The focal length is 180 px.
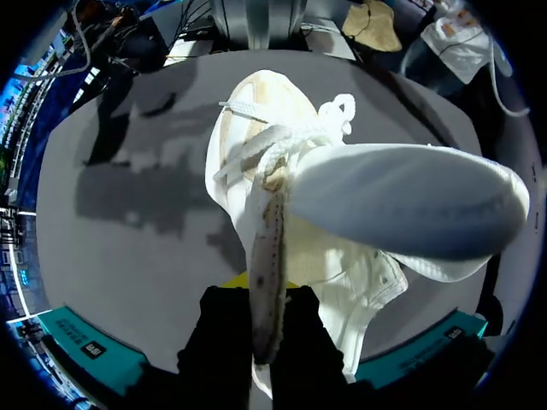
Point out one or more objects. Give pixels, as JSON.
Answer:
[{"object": "shoe", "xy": [283, 171]}]

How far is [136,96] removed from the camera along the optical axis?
0.252 metres

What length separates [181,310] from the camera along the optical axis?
21.6 cm

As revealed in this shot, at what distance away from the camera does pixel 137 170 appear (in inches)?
9.31

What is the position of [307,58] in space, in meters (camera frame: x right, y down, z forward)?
(0.077, -0.285, 0.262)

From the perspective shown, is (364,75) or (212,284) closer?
(212,284)

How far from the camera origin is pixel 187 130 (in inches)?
9.57

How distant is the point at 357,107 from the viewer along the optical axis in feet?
0.826

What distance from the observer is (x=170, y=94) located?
25.1 centimetres

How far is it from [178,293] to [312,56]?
18.91 inches

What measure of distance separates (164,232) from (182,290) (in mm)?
88

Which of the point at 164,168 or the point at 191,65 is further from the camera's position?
the point at 191,65

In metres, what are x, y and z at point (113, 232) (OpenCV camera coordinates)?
(-0.268, 0.049, 0.225)

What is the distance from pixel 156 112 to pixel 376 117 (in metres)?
0.390

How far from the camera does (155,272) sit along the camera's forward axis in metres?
0.221

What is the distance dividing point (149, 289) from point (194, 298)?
0.081 meters

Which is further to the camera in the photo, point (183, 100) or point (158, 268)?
point (183, 100)

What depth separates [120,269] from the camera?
21.9 centimetres
